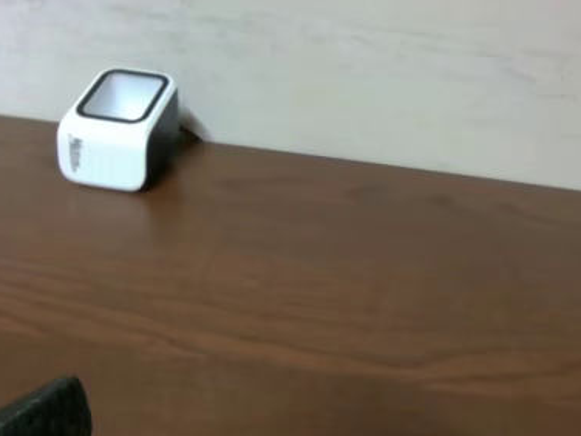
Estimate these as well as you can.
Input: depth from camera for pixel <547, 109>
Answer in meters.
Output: 0.547 meters
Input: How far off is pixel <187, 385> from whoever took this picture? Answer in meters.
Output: 0.303 meters
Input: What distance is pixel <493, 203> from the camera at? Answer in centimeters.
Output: 54.1 centimeters
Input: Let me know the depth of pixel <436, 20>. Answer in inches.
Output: 20.6 inches
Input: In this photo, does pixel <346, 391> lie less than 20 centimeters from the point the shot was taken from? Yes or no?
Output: no
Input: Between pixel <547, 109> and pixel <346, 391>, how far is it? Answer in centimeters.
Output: 42.2 centimeters
